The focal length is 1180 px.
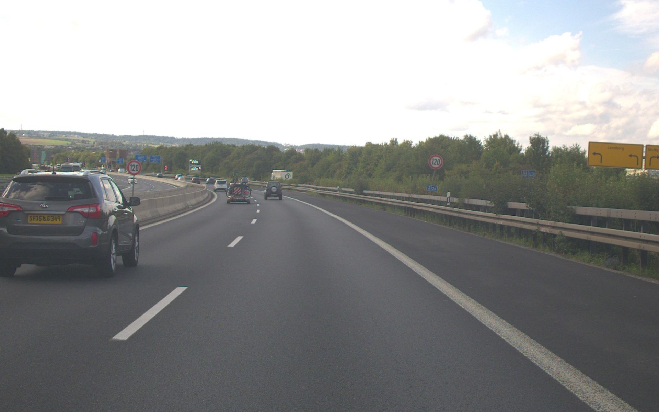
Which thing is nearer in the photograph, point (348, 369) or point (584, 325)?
point (348, 369)

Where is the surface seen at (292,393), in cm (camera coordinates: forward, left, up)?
(877, 26, -142)

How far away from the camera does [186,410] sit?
7996 mm

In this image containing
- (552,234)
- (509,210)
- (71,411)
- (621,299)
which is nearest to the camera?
(71,411)

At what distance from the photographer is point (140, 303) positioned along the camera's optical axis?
49.6 feet

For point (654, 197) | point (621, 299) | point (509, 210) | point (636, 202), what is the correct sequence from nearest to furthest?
1. point (621, 299)
2. point (654, 197)
3. point (636, 202)
4. point (509, 210)

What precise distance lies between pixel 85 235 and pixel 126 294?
114 cm

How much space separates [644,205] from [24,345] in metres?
19.8

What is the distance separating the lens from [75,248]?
655 inches

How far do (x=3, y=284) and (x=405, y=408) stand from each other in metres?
10.8

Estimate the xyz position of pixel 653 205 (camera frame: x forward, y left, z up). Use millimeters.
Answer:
(23574, -6534, -64)

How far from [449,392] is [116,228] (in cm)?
1007

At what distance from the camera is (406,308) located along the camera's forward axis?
48.1ft

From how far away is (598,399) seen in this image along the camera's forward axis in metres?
8.62

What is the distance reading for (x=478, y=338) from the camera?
12.0m

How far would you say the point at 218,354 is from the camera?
34.8 ft

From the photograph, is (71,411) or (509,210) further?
(509,210)

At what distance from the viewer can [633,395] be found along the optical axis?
8840 mm

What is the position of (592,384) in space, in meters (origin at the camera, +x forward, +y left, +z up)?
(9.20, -2.08, -1.42)

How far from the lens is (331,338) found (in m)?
11.9

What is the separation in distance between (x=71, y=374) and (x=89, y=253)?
741cm

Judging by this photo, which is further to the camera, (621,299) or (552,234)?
(552,234)

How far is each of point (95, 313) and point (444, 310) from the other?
14.1 ft
